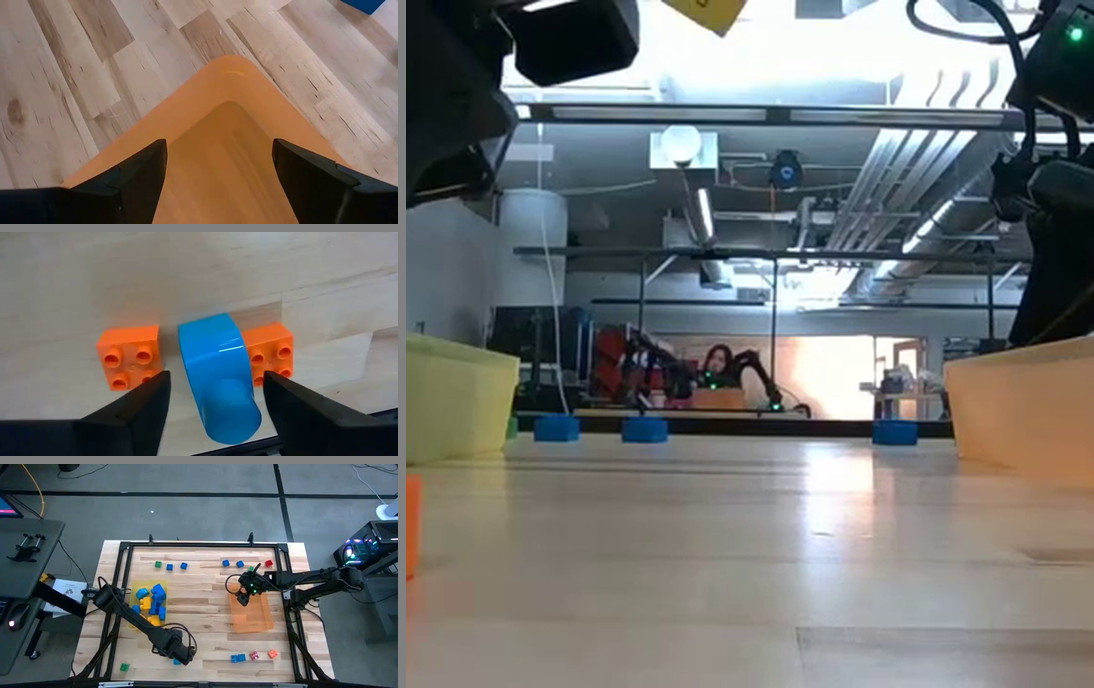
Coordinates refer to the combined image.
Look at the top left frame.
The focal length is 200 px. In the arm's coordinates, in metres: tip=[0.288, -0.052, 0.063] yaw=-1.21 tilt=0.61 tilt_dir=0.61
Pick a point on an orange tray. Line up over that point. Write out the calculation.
Orange tray: pixel (230, 93)
Going straight down, the gripper lands at: (228, 152)
Gap right in the image ≈ 0.003 m
Gap up in the image ≈ 0.053 m
Image right, in the arm's axes = (cos(yaw), sin(yaw)) = (cos(-1.21), sin(-1.21)) = (0.353, -0.936)
Image up, in the arm's axes = (-sin(yaw), cos(yaw)) = (0.936, 0.353)
Move = gap right × image right + gap up × image up = 0.003 × (0.353, -0.936) + 0.053 × (0.936, 0.353) = (0.051, 0.016) m
Goal = tip + move = (0.288, -0.052) + (0.051, 0.016) = (0.339, -0.036) m
Length of the move = √(0.051² + 0.016²) = 0.053 m
Lined up before moving (within 0.02 m)? 0.053 ≥ 0.02, so no
